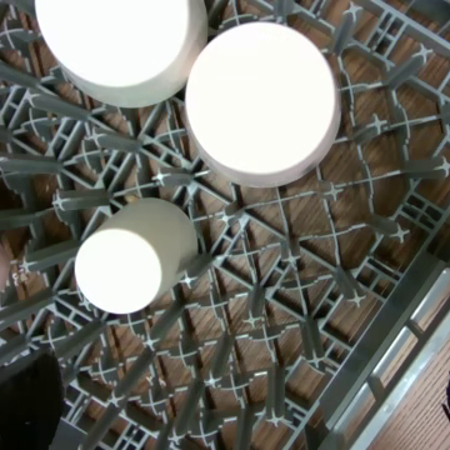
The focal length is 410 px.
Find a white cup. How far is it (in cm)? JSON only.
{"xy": [136, 251], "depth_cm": 25.6}
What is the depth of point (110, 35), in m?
0.261
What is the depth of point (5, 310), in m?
0.306
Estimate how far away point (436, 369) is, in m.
0.373
